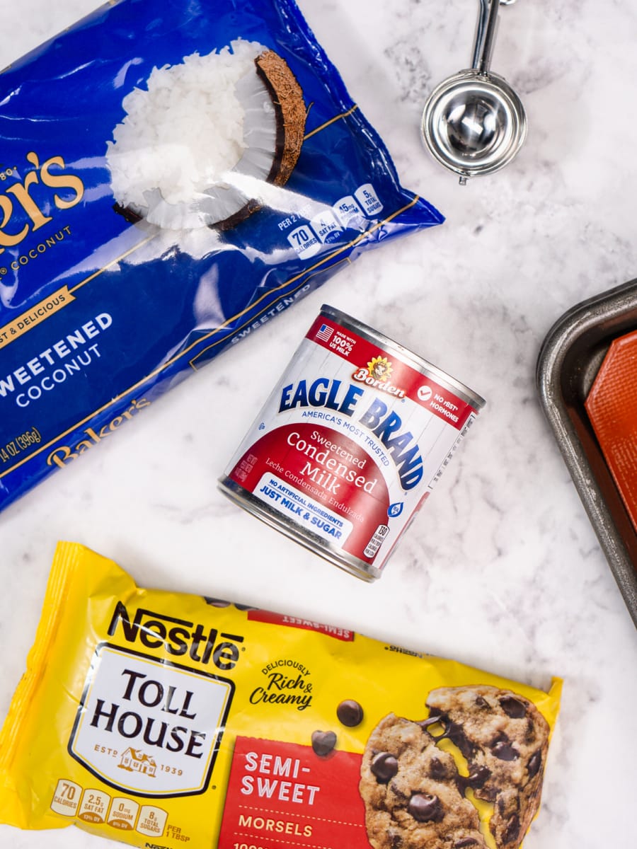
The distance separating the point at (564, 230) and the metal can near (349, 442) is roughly 6 in.
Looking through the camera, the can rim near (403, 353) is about 15 in away.
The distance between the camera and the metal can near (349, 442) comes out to 15 in.
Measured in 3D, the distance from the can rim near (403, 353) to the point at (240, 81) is 5 in.
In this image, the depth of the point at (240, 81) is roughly 16 in.
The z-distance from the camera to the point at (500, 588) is 18 in.
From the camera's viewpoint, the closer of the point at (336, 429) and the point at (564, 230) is the point at (336, 429).
